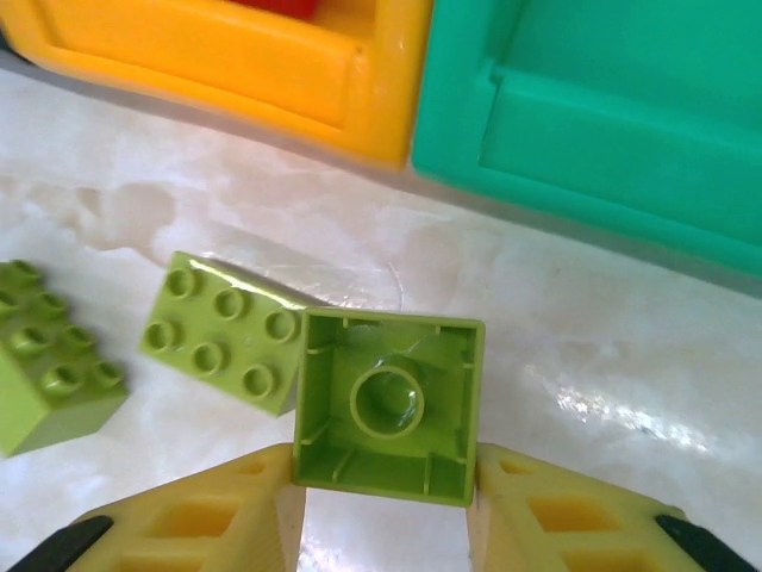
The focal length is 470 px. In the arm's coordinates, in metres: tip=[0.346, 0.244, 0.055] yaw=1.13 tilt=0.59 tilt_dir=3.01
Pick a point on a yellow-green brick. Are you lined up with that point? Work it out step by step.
Yellow-green brick: pixel (389, 404)
Going straight down, the gripper lands at: (384, 468)
Error right in the image: about 0.001 m
Error up in the image: about 0.013 m
Image right, in the arm's axes = (cos(yaw), sin(yaw)) = (cos(1.13), sin(1.13)) = (0.427, 0.904)
Image up, in the arm's axes = (-sin(yaw), cos(yaw)) = (-0.904, 0.427)
Move = error right * image right + error up * image up = 0.001 * (0.427, 0.904) + 0.013 * (-0.904, 0.427) = (-0.011, 0.006) m
Target = tip + move = (0.346, 0.244) + (-0.011, 0.006) = (0.335, 0.250) m
Length of the move = sqrt((-0.011)^2 + 0.006^2) = 0.013 m
Lined up (within 0.02 m)? 0.013 < 0.02, so yes
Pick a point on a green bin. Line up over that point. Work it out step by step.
Green bin: pixel (595, 132)
Going straight down, the gripper lands at: (384, 468)
Error right in the image: about 0.043 m
Error up in the image: about 0.067 m
Image right, in the arm's axes = (cos(yaw), sin(yaw)) = (cos(1.13), sin(1.13)) = (0.427, 0.904)
Image up, in the arm's axes = (-sin(yaw), cos(yaw)) = (-0.904, 0.427)
Move = error right * image right + error up * image up = 0.043 * (0.427, 0.904) + 0.067 * (-0.904, 0.427) = (-0.042, 0.067) m
Target = tip + move = (0.346, 0.244) + (-0.042, 0.067) = (0.304, 0.311) m
Length of the move = sqrt((-0.042)^2 + 0.067^2) = 0.079 m
Lined up before moving (within 0.02 m)? 0.079 >= 0.02, so no
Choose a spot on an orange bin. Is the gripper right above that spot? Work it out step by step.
Orange bin: pixel (239, 54)
Going straight down, the gripper lands at: (384, 468)
Error right in the image: about -0.035 m
Error up in the image: about 0.094 m
Image right, in the arm's axes = (cos(yaw), sin(yaw)) = (cos(1.13), sin(1.13)) = (0.427, 0.904)
Image up, in the arm's axes = (-sin(yaw), cos(yaw)) = (-0.904, 0.427)
Move = error right * image right + error up * image up = -0.035 * (0.427, 0.904) + 0.094 * (-0.904, 0.427) = (-0.100, 0.008) m
Target = tip + move = (0.346, 0.244) + (-0.100, 0.008) = (0.246, 0.252) m
Length of the move = sqrt((-0.100)^2 + 0.008^2) = 0.100 m
Lined up (within 0.02 m)? 0.100 >= 0.02, so no
